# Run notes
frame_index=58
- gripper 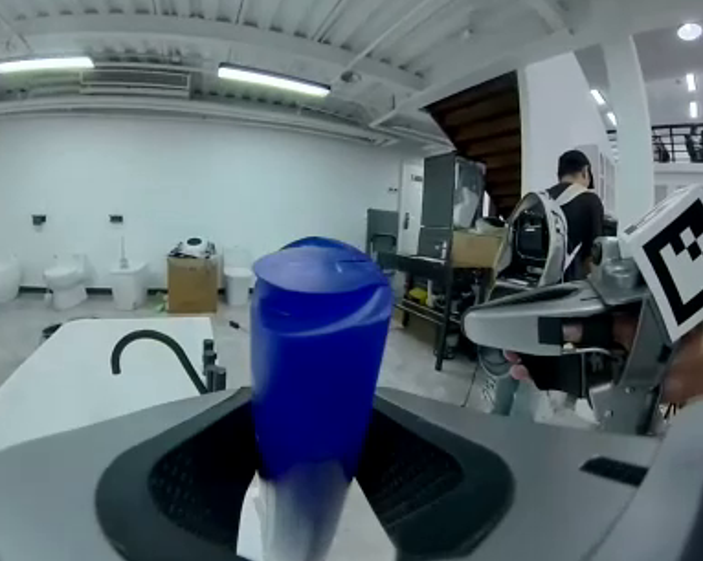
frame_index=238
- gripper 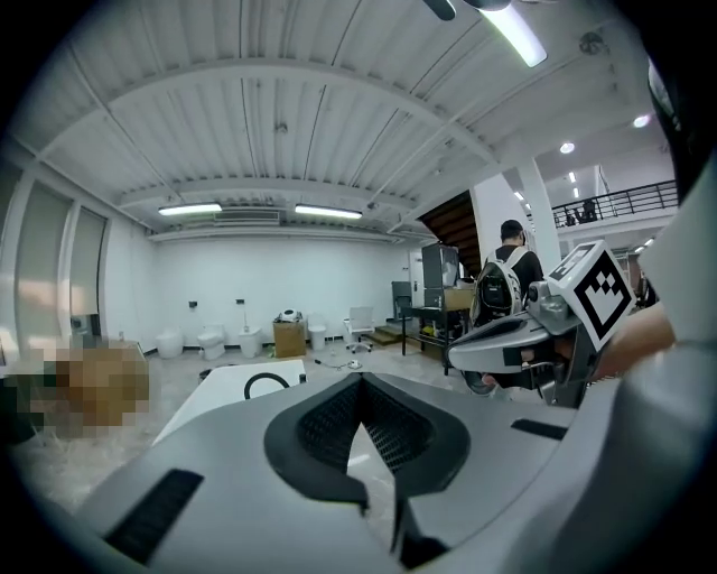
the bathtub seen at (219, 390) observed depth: 0.9 metres.
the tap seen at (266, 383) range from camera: 1.1 metres.
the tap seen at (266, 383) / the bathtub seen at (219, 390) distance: 0.4 metres.
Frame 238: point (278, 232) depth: 3.2 metres.
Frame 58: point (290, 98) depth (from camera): 3.3 metres.
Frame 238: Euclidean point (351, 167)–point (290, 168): 0.9 metres.
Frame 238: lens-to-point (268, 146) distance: 1.6 metres.
